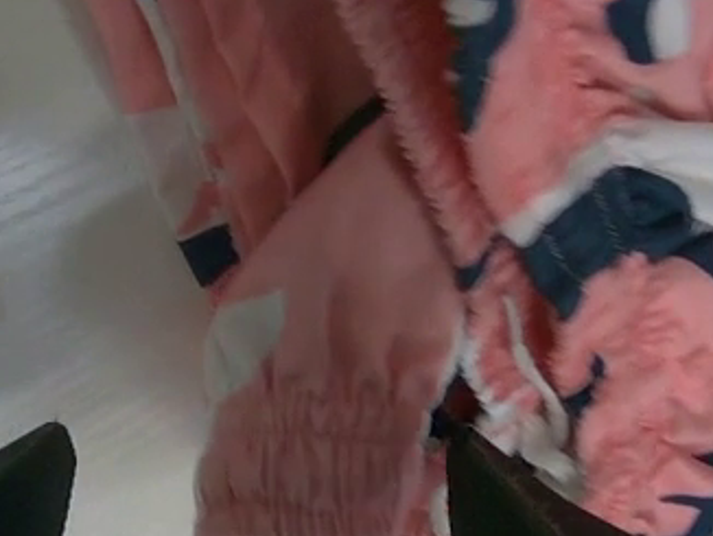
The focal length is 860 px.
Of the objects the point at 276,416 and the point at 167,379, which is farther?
the point at 167,379

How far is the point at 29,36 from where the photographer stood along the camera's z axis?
135 mm

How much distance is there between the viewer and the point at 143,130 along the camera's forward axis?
0.152m

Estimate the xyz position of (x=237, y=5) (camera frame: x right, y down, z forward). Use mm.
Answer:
(-20, -42, 142)

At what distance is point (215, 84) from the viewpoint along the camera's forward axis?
148mm

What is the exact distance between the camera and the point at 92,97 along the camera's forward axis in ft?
0.479

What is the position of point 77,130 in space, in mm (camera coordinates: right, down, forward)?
(-48, -24, 147)

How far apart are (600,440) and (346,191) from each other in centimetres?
8.0

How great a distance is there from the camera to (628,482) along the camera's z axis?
0.199 m

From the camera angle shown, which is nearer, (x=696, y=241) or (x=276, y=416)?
(x=276, y=416)

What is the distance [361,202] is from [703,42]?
69mm

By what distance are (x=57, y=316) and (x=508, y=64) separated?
0.094m

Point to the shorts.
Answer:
(574, 138)

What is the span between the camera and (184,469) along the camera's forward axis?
205 mm

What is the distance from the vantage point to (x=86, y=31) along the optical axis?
0.459 feet

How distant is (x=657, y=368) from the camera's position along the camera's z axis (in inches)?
7.54

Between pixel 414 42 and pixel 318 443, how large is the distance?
0.220 feet
